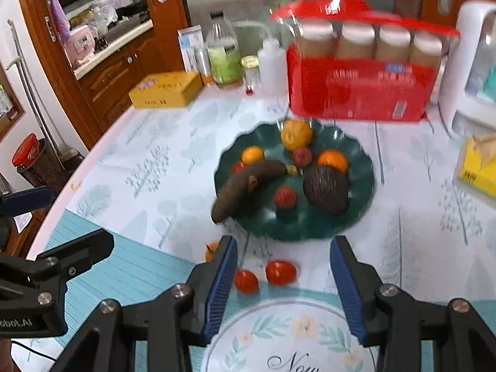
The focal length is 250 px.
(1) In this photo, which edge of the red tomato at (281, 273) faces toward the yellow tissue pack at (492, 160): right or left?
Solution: Right
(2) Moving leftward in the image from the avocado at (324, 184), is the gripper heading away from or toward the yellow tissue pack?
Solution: Away from
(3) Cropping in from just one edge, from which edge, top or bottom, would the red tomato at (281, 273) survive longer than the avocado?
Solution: Top
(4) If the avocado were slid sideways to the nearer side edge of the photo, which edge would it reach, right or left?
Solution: Right
